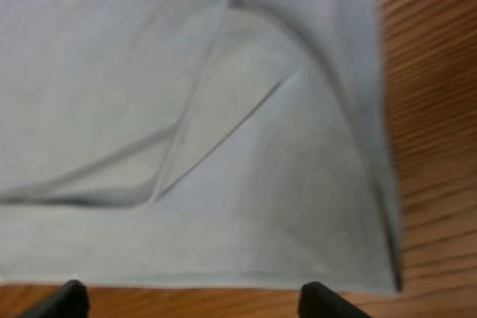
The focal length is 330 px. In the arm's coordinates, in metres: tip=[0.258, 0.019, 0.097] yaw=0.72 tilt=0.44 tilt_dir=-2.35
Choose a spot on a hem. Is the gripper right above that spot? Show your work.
Hem: pixel (174, 276)
Going straight down, the gripper lands at: (274, 165)
Gap right in the picture ≈ -0.066 m
Gap up in the picture ≈ -0.107 m
Picture right, in the arm's axes = (cos(yaw), sin(yaw)) = (cos(0.72), sin(0.72)) = (0.752, 0.659)
Picture up, in the arm's axes = (-sin(yaw), cos(yaw)) = (-0.659, 0.752)
Move = gap right × picture right + gap up × picture up = -0.066 × (0.752, 0.659) + (-0.107) × (-0.659, 0.752) = (0.021, -0.124) m
Goal = tip + move = (0.258, 0.019) + (0.021, -0.124) = (0.279, -0.105) m
Distance to move = √(0.021² + (-0.124)²) = 0.126 m
Lined up (within 0.02 m)? 0.126 ≥ 0.02, so no
